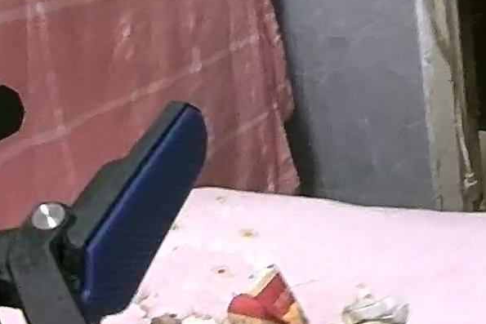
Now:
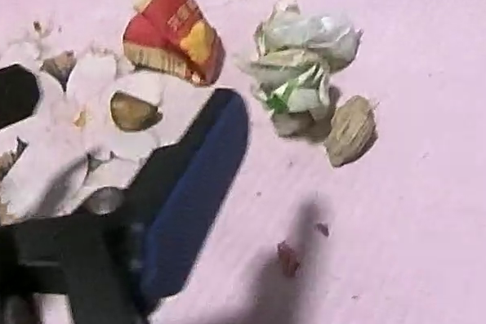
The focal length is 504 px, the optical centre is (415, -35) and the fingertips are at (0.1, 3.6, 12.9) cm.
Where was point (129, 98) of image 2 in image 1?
out of view
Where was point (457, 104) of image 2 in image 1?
out of view
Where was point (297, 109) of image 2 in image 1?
out of view
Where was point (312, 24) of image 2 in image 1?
[381, 305]
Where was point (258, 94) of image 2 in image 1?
out of view
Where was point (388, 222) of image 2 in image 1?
out of view
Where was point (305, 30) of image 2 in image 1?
[377, 309]
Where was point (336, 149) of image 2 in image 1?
out of view
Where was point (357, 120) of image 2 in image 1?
out of view
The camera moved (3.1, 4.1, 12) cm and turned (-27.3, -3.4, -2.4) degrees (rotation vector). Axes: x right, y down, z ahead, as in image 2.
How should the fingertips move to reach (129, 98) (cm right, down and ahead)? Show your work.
Same point in image 1: out of view, so can't triangulate
Estimated depth ≈ 17.7 cm
Right of the camera ≈ -11.7 cm
Down from the camera ≈ 5.5 cm
Offset = (right, down, depth) - fingertips = (-11.7, 5.5, 17.7) - (0.1, 3.6, 12.9) = (-11.8, 1.9, 4.8) cm
Between the fingers? no
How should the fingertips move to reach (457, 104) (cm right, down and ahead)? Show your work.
Same point in image 1: out of view, so can't triangulate
Estimated depth ≈ 17.5 cm
Right of the camera ≈ 1.5 cm
Down from the camera ≈ 5.0 cm
Offset = (right, down, depth) - fingertips = (1.5, 5.0, 17.5) - (0.1, 3.6, 12.9) = (1.4, 1.4, 4.6) cm
Between the fingers? no
